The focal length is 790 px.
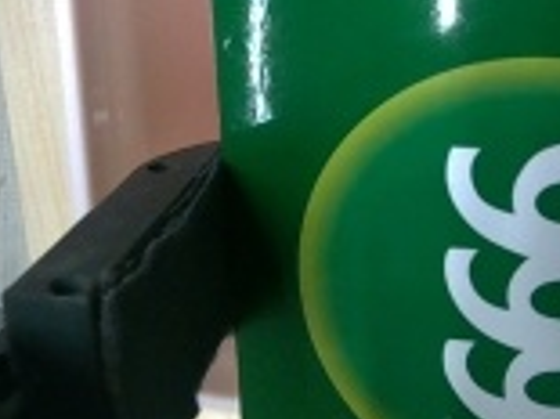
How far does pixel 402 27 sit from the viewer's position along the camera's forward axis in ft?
0.260

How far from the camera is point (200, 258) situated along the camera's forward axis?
0.291 feet

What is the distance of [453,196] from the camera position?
8.3cm

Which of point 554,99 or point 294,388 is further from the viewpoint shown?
point 294,388

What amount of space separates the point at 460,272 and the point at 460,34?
2.6 centimetres

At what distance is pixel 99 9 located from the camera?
133 millimetres

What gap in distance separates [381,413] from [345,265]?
1.9 cm

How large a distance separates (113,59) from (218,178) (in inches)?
2.17

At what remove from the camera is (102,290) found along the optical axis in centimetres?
7.1

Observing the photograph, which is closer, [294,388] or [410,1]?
[410,1]

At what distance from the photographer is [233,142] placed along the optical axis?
0.300ft

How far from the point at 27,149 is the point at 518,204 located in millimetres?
230

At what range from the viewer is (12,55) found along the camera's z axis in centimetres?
27.1

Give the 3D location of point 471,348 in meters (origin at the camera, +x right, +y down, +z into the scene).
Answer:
(0.022, 0.016, 0.088)

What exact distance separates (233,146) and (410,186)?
0.021 metres

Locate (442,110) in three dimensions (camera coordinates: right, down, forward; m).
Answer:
(0.017, -0.010, 0.081)

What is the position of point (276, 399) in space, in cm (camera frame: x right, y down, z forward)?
(0.0, 2.3, 10.0)

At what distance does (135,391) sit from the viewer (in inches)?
3.00

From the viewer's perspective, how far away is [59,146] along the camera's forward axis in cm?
28.1

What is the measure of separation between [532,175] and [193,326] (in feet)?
0.128
